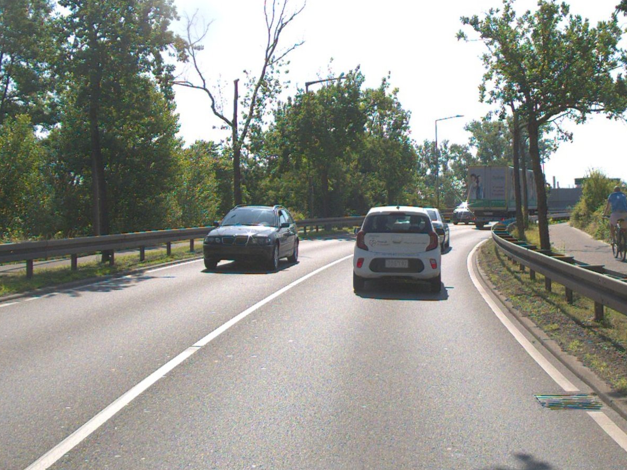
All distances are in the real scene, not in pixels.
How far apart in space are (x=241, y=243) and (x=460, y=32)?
686 cm

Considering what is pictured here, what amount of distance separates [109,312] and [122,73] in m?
10.6

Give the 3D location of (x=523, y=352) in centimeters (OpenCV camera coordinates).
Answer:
(219, 117, 883)

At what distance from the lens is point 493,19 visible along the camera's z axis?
703 inches

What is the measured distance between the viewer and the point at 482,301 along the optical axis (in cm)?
1347

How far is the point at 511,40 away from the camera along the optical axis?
18.4 metres

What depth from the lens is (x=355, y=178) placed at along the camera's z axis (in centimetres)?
5997

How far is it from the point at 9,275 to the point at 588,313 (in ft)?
39.0

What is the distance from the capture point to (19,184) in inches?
1219

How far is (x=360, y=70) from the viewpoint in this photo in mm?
42731

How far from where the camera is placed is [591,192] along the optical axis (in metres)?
39.7

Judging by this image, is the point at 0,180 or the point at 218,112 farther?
the point at 218,112

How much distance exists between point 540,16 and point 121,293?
10342 mm

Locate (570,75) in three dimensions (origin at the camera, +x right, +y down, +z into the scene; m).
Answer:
(5.54, -3.29, 17.97)

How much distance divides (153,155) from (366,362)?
27174mm

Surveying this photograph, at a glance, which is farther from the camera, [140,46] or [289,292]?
[140,46]

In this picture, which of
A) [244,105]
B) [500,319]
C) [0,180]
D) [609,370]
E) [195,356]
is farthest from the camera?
[244,105]

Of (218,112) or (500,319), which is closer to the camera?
(500,319)

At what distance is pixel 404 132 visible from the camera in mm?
67327

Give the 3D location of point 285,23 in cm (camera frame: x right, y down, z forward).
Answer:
(-111, -779, 3274)

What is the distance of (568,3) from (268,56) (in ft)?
54.3

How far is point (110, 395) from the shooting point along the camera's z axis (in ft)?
22.5

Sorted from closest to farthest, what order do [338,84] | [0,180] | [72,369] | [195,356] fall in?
[72,369] < [195,356] < [0,180] < [338,84]
